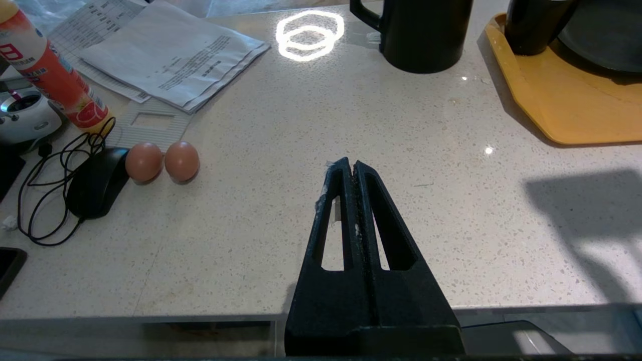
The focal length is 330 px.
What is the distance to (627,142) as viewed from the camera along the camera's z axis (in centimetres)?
42.3

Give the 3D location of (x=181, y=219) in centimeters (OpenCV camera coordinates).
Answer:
(-18.5, 4.8, 43.0)

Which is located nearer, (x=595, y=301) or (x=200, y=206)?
(x=595, y=301)

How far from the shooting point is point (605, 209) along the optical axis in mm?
378

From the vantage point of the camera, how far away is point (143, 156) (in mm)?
447

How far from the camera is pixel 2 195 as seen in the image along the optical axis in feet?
1.565

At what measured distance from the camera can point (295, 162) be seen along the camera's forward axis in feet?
1.514

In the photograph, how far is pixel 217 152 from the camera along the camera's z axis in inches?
19.18

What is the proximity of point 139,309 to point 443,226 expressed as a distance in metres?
0.368

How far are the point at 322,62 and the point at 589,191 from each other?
0.437 metres

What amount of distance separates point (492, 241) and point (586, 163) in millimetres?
177

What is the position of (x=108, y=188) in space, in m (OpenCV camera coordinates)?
(-0.293, 0.007, 0.446)

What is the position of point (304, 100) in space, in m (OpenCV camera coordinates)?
(-0.026, -0.135, 0.529)

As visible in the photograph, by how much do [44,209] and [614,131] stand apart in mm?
799

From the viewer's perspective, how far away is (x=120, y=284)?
15.33 inches

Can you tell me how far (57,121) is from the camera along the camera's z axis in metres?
0.510

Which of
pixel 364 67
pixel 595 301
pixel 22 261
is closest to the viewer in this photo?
pixel 595 301

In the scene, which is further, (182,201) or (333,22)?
(333,22)

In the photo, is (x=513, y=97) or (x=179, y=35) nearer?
(x=513, y=97)

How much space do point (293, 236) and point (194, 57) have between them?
42.5cm

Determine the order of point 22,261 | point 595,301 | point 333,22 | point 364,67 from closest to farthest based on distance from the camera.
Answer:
point 595,301
point 22,261
point 364,67
point 333,22

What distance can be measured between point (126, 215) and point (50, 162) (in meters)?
0.189

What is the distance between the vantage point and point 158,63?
24.15 inches
